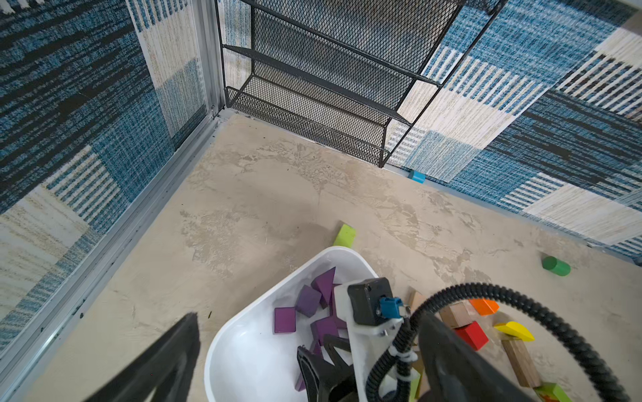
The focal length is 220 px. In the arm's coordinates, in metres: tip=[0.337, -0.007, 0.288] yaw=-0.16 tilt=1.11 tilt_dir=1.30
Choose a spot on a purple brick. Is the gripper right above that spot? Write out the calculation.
Purple brick: at (308, 299)
Going straight down, the gripper lands at: (265, 355)
Gap right in the image ≈ 0.052 m
Gap up in the image ≈ 0.062 m
Image right, in the arm's axes = (cos(yaw), sin(yaw)) = (cos(-0.16), sin(-0.16)) = (0.987, -0.159)
Image up, in the arm's axes = (-sin(yaw), cos(yaw)) = (0.159, 0.987)
Move = gap right · image right + gap up · image up = 0.052 · (0.987, -0.159) + 0.062 · (0.159, 0.987) = (0.061, 0.053) m
New position = tip + move = (0.337, -0.007) + (0.061, 0.053) = (0.398, 0.046) m
Distance to move = √(0.061² + 0.053²) = 0.081 m
Lined up (within 0.02 m)? 0.081 ≥ 0.02, so no
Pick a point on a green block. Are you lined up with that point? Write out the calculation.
Green block: at (346, 235)
Going straight down, the gripper lands at: (265, 355)
Gap right in the image ≈ 0.124 m
Gap up in the image ≈ 0.171 m
Image right, in the arm's axes = (cos(yaw), sin(yaw)) = (cos(-0.16), sin(-0.16)) = (0.987, -0.159)
Image up, in the arm's axes = (-sin(yaw), cos(yaw)) = (0.159, 0.987)
Move = gap right · image right + gap up · image up = 0.124 · (0.987, -0.159) + 0.171 · (0.159, 0.987) = (0.150, 0.149) m
New position = tip + move = (0.337, -0.007) + (0.150, 0.149) = (0.487, 0.142) m
Distance to move = √(0.150² + 0.149²) = 0.211 m
Lined up (within 0.02 m)? 0.211 ≥ 0.02, so no
